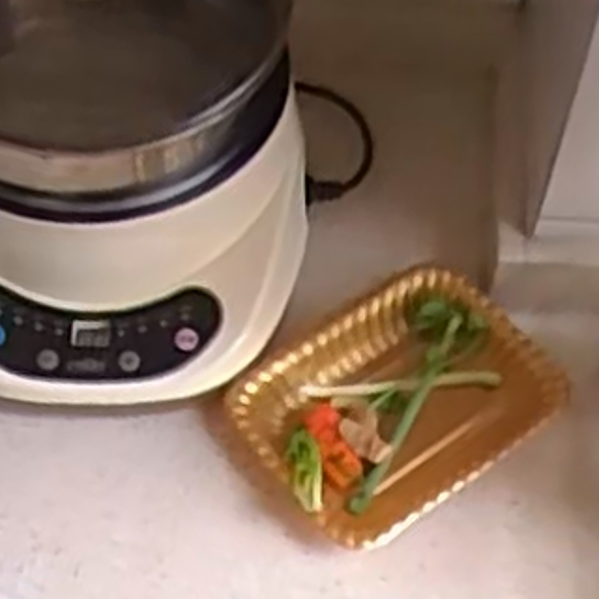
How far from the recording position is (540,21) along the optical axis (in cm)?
89.5

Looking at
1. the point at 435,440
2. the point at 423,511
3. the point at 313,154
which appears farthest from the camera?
the point at 313,154

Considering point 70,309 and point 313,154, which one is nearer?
point 70,309

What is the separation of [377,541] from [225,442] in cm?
12.1

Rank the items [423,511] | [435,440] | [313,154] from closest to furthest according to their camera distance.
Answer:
[423,511]
[435,440]
[313,154]

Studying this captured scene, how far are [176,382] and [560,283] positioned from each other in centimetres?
25.9

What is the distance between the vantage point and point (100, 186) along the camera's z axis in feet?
2.356

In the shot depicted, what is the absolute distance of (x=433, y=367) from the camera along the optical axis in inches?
30.76

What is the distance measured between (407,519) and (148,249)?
9.05 inches

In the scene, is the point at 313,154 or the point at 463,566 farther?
the point at 313,154

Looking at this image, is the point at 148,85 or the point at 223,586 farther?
the point at 148,85

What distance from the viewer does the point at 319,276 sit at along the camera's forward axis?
86.9cm

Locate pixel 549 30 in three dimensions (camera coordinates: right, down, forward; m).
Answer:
(0.178, -0.191, 0.890)

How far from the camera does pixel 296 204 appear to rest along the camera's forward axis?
0.812m

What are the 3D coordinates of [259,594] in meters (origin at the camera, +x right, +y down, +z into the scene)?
(-0.024, 0.175, 0.707)

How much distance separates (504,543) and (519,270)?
18.0cm

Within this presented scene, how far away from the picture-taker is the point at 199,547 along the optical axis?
0.728m

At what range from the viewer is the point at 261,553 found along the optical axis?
723mm

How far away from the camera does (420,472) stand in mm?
747

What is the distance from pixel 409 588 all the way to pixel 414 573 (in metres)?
0.010

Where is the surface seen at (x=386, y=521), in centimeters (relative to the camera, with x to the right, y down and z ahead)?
(5.2, 13.2, 71.4)

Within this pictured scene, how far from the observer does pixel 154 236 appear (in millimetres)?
750

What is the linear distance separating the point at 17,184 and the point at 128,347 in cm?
12.0
